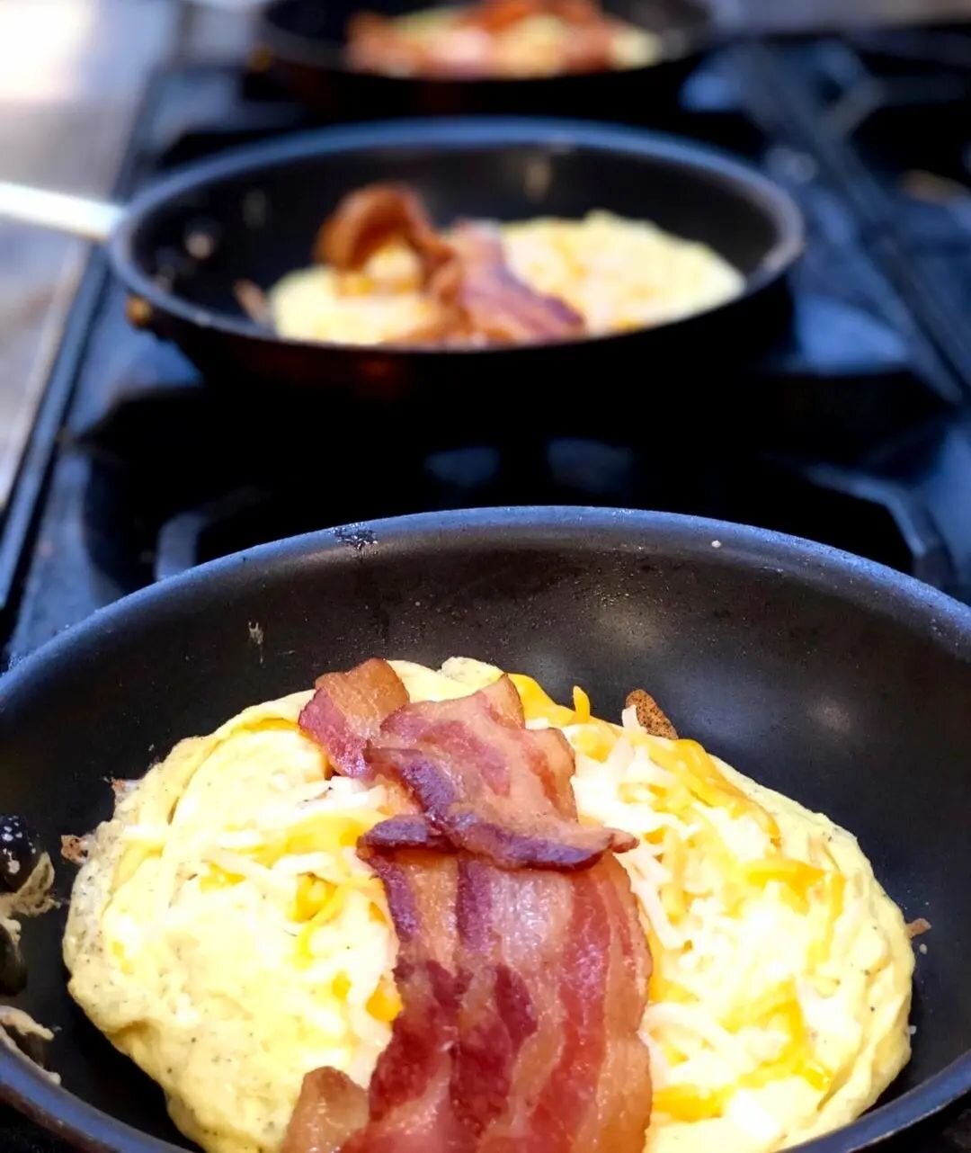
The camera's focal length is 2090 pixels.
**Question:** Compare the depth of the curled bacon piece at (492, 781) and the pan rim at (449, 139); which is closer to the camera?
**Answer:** That's the curled bacon piece.

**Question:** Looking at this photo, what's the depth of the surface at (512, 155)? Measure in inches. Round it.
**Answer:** I'd say 27 inches.

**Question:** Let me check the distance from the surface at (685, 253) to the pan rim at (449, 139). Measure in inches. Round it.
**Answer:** It comes to 4 inches.

